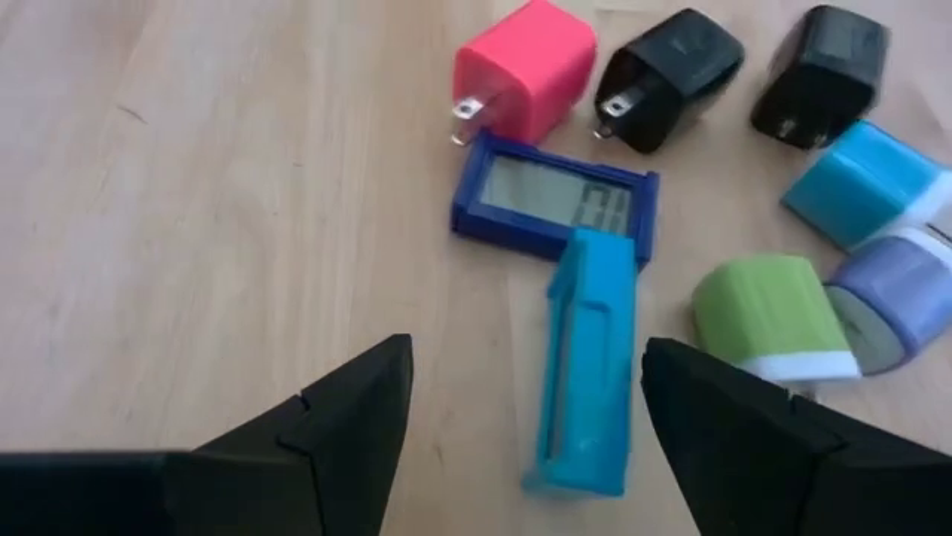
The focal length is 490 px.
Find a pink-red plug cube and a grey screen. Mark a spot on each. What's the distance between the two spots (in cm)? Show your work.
Pink-red plug cube: at (524, 67), depth ≈ 15.0 cm
Grey screen: at (558, 197), depth ≈ 15.4 cm
Gap across the image ≈ 4.1 cm
Depth gap = 15.4 − 15.0 = 0.4 cm
Straight-line distance = √(gap across the image² + depth gap²) = √(4.1² + 0.4²) = 4.1 cm
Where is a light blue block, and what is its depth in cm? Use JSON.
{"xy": [866, 182], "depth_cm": 14.8}
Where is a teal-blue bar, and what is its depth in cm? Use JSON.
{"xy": [586, 365], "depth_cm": 10.9}
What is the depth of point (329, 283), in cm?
14.8
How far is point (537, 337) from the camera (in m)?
0.145
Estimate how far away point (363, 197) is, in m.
0.163
